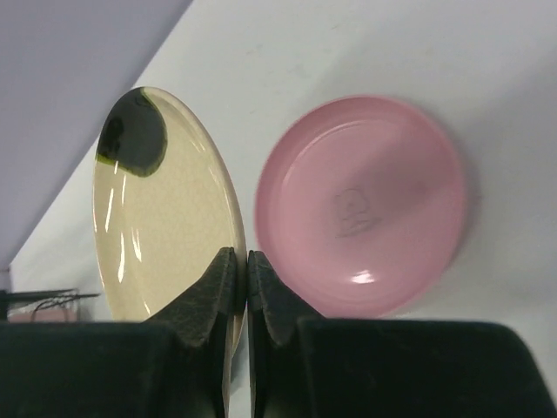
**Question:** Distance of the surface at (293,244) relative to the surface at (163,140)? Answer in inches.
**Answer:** About 9.1 inches.

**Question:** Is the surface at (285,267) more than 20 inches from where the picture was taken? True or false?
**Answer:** False.

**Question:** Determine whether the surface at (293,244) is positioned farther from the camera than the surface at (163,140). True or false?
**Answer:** True.

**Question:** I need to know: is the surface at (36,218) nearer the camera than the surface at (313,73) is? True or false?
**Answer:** False.

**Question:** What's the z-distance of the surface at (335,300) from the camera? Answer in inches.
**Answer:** About 13.7 inches.

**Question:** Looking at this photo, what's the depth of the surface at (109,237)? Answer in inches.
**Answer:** About 8.5 inches.

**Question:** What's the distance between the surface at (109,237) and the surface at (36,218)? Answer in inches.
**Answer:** About 29.6 inches.

